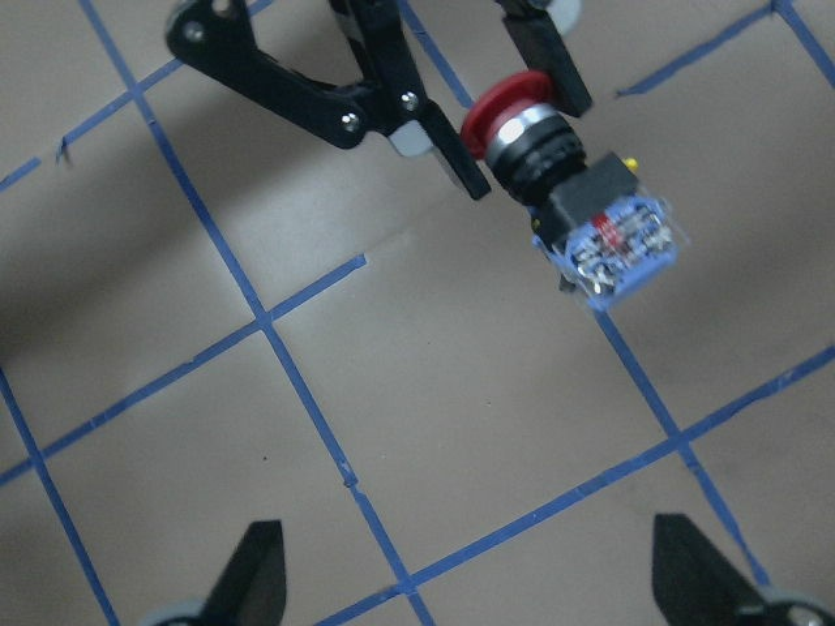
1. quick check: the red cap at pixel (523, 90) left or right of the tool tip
right
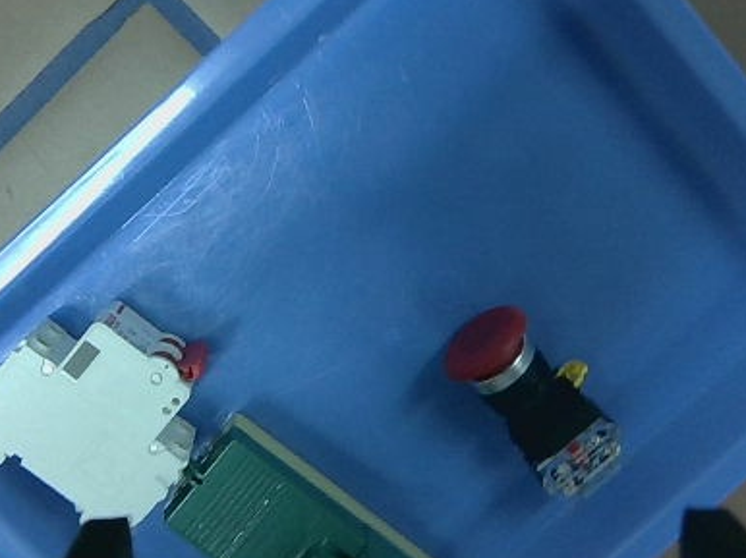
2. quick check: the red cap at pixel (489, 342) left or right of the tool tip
right
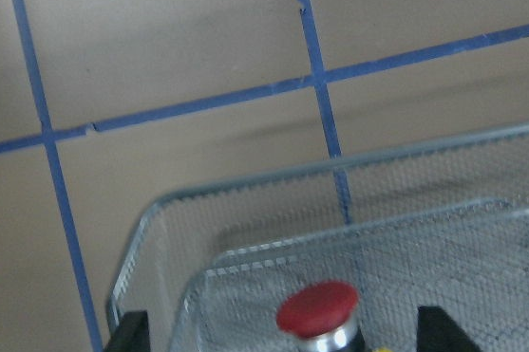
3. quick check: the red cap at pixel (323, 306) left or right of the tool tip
right
